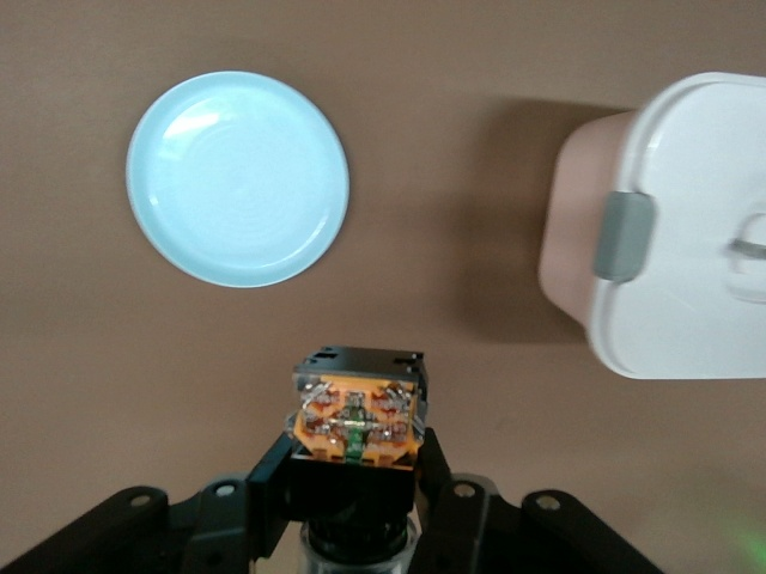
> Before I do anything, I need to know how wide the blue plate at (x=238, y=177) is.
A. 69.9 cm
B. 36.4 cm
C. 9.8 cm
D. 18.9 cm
D. 18.9 cm
